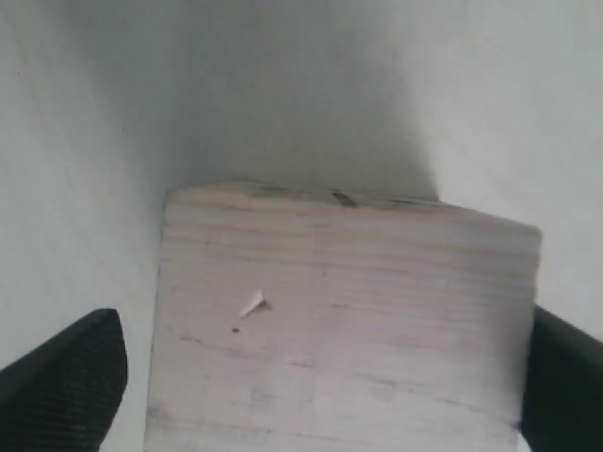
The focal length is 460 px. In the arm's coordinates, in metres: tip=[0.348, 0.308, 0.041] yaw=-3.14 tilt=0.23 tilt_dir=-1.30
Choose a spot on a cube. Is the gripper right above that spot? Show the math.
Cube: pixel (339, 321)
Where the gripper would land: (306, 338)
Gap right in the picture ≈ 0.007 m
Gap up in the picture ≈ 0.015 m
Picture right, in the arm's axes = (cos(yaw), sin(yaw)) = (cos(-3.14), sin(-3.14)) = (-1.000, -0.002)
Picture up, in the arm's axes = (-sin(yaw), cos(yaw)) = (0.002, -1.000)
Move = gap right × picture right + gap up × picture up = 0.007 × (-1.000, -0.002) + 0.015 × (0.002, -1.000) = (-0.007, -0.015) m
Goal = tip + move = (0.348, 0.308) + (-0.007, -0.015) = (0.341, 0.293) m
Distance to move = √((-0.007)² + (-0.015)²) = 0.017 m
Lined up (within 0.02 m)? 0.017 < 0.02, so yes
